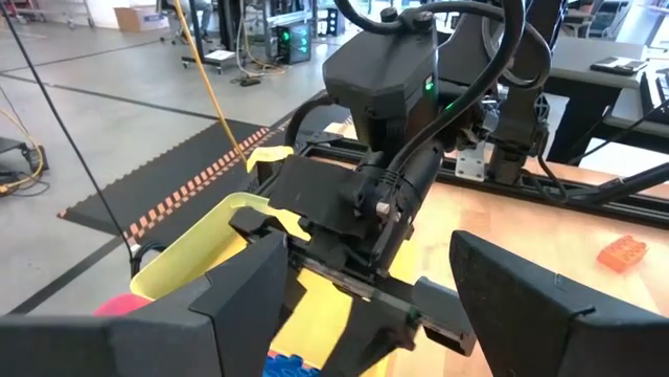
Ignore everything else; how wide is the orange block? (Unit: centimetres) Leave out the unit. 3.7
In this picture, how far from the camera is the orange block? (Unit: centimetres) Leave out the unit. 45.7
